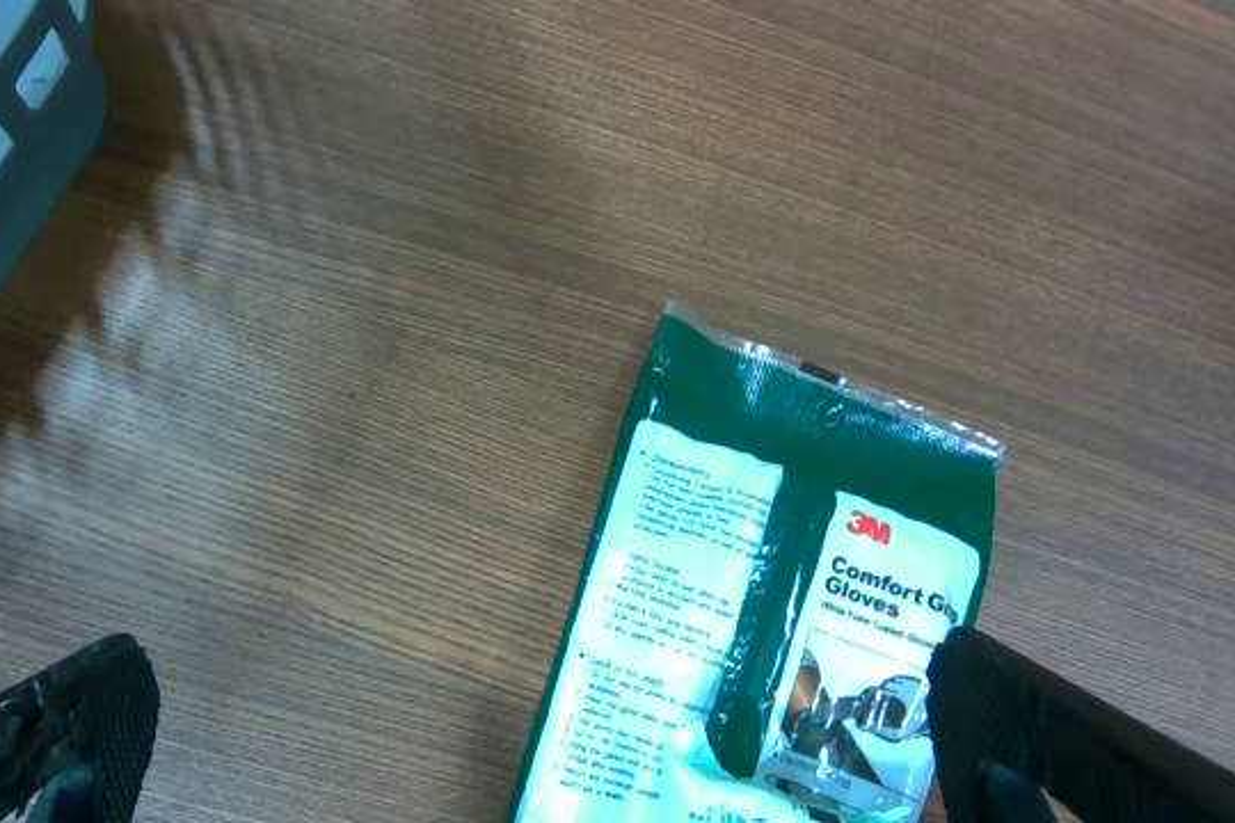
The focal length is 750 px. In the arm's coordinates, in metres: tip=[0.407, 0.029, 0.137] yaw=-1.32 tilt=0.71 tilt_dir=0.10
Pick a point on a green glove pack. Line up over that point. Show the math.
Green glove pack: at (787, 561)
Spot straight below the gripper: (482, 627)
Error right in the picture: about 0.097 m
Error up in the picture: about 0.022 m
Picture right, in the arm's axes = (cos(yaw), sin(yaw)) = (cos(-1.32), sin(-1.32)) = (0.248, -0.969)
Picture up, in the arm's axes = (-sin(yaw), cos(yaw)) = (0.969, 0.248)
Move = error right * picture right + error up * picture up = 0.097 * (0.248, -0.969) + 0.022 * (0.969, 0.248) = (0.045, -0.089) m
Target = tip + move = (0.407, 0.029) + (0.045, -0.089) = (0.452, -0.060) m
Distance to move = sqrt(0.045^2 + (-0.089)^2) = 0.100 m
Already lined up (within 0.02 m)? 0.100 >= 0.02, so no
